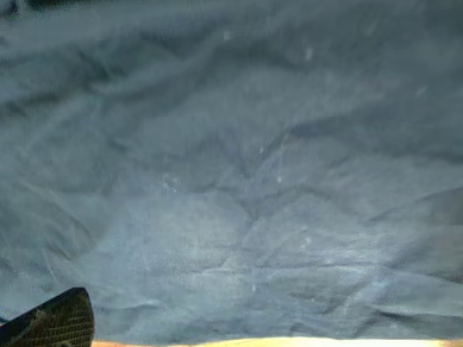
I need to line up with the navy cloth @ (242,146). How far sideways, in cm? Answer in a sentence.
With respect to the gripper tips, the lateral displacement of the navy cloth @ (242,146) is 1.9cm to the left.

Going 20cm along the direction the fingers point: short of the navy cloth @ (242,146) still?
no

